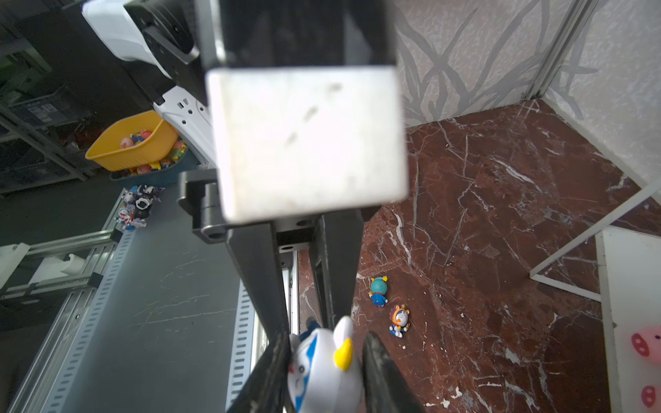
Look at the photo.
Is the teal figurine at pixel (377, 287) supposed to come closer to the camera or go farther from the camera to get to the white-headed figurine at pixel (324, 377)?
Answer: Closer.
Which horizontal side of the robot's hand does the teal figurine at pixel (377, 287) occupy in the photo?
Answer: Right.
